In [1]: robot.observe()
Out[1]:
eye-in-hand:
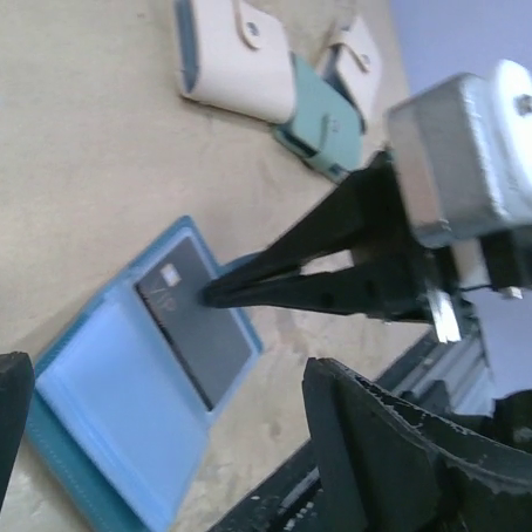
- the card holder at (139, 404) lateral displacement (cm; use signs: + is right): -1.8
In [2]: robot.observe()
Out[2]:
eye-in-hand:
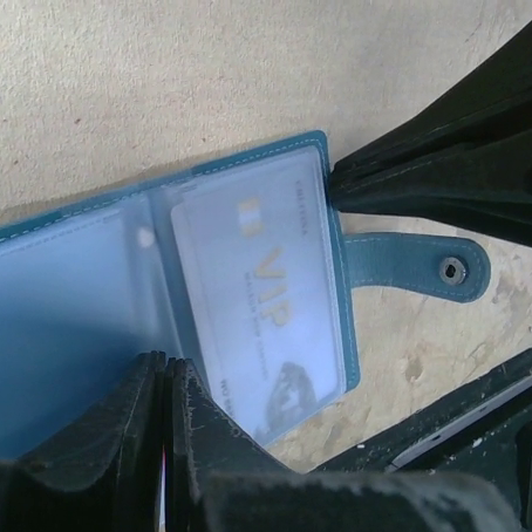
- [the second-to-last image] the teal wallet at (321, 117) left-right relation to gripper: right
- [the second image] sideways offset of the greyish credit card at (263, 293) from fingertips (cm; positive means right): 3.0
